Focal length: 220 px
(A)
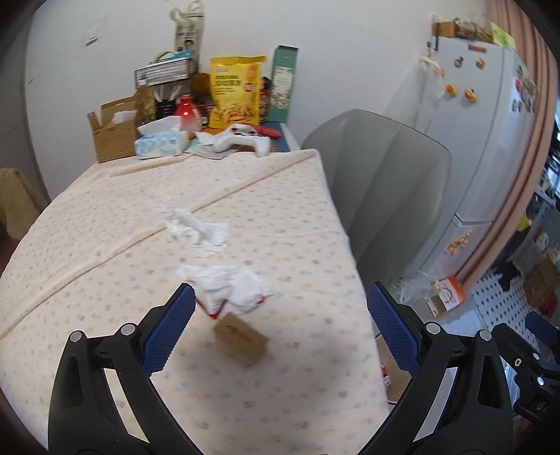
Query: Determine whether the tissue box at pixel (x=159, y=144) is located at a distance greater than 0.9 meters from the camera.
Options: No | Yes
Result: No
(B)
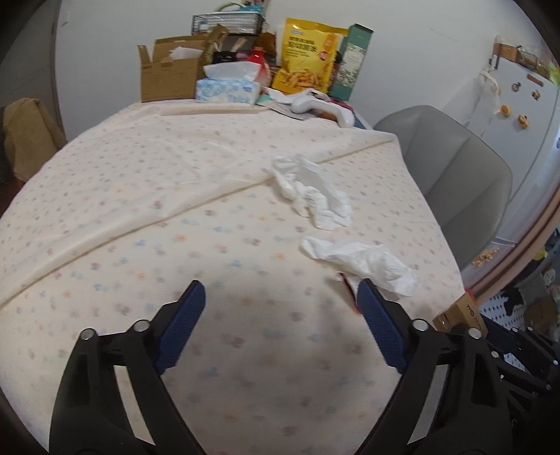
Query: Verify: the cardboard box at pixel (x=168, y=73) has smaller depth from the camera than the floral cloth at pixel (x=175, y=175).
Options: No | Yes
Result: No
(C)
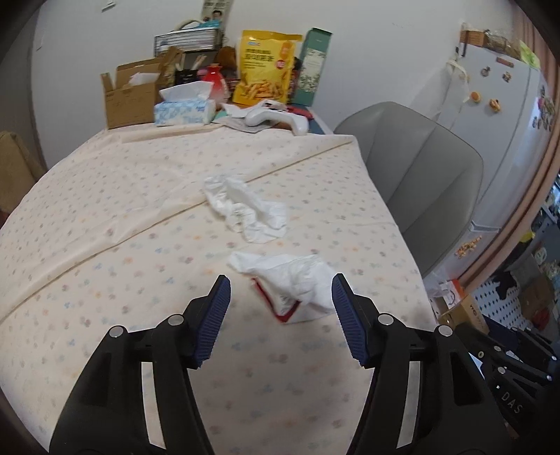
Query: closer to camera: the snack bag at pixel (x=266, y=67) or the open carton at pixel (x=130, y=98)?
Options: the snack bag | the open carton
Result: the open carton
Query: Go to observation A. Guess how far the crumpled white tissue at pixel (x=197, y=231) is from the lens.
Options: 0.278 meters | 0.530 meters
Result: 0.278 meters
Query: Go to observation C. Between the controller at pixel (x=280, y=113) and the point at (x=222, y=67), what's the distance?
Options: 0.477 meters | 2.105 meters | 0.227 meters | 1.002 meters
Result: 0.477 meters
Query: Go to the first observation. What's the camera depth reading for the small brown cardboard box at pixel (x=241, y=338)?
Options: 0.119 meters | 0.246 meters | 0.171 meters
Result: 0.171 meters
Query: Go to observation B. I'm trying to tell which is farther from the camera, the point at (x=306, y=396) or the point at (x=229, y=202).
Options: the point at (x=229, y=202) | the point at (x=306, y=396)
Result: the point at (x=229, y=202)
